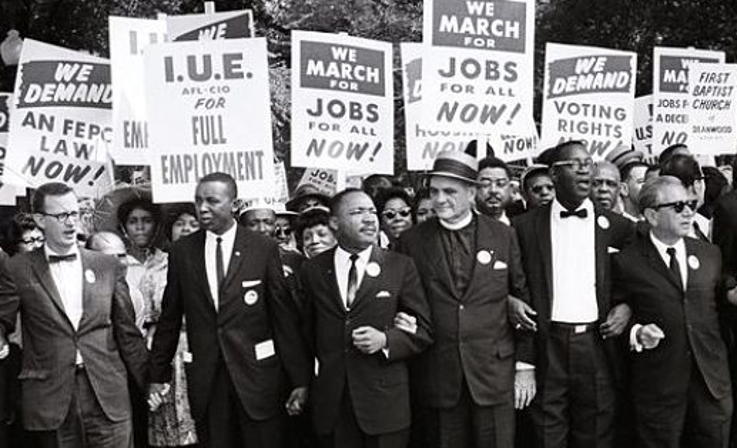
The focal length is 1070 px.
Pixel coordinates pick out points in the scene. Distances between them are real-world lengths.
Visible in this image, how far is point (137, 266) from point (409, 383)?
7.78 ft

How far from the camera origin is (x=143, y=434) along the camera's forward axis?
22.7 ft

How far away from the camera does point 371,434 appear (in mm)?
5774

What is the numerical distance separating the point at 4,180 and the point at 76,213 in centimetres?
260

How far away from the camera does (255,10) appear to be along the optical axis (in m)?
21.0

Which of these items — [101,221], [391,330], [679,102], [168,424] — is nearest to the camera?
[391,330]

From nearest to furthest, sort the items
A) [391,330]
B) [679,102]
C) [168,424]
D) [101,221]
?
[391,330] < [168,424] < [101,221] < [679,102]

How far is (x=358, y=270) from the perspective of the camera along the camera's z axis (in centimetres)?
589

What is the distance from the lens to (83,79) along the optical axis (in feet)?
29.1

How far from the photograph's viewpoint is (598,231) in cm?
610

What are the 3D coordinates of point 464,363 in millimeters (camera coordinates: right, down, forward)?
(522, 760, 5833)

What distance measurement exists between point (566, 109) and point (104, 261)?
440cm

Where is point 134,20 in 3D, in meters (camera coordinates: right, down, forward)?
(-1.97, -1.72, 9.22)

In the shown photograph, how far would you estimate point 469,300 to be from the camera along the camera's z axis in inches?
232

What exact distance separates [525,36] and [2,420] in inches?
176

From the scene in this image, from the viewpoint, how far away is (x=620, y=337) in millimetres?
6025

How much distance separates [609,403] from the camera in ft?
19.7

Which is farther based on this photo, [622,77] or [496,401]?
[622,77]

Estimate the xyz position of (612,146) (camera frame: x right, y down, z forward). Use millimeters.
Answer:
(2052, -655, 8950)

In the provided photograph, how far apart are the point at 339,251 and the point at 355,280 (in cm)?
20

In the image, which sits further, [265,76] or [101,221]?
[101,221]

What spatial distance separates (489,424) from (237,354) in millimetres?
1454

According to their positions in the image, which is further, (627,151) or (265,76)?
(627,151)
